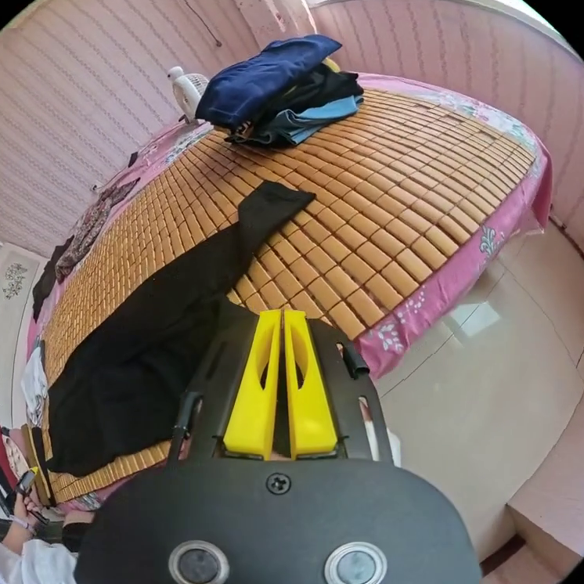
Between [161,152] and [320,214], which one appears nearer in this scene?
[320,214]

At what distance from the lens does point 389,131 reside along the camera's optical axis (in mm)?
297

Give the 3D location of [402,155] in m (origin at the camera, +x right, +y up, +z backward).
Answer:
(0.160, 0.198, -0.260)

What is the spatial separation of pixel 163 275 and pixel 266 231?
0.609 feet

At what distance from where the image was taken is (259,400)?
67mm

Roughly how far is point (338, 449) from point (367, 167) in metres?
0.32

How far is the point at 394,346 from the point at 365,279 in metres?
0.07

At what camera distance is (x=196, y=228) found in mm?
346

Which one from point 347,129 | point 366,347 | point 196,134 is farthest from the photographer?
point 196,134

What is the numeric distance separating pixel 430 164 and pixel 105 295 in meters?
0.68

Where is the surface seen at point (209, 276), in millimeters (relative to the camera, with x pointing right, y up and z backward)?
(-110, 21, -277)

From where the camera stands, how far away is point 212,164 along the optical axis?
44.8 centimetres

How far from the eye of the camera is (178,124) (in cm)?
91.6

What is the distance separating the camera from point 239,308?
243 mm

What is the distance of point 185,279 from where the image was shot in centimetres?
29.1

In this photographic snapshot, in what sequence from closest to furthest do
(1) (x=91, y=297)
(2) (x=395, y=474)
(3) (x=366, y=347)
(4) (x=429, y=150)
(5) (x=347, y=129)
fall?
(2) (x=395, y=474), (3) (x=366, y=347), (4) (x=429, y=150), (5) (x=347, y=129), (1) (x=91, y=297)

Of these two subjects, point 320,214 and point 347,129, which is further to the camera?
point 347,129

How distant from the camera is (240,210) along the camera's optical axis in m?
0.31

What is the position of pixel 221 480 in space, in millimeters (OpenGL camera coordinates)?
(-17, -45, -39)

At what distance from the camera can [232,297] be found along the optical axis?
0.836 ft

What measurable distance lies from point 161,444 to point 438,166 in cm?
51.5

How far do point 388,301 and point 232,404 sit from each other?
0.555 feet
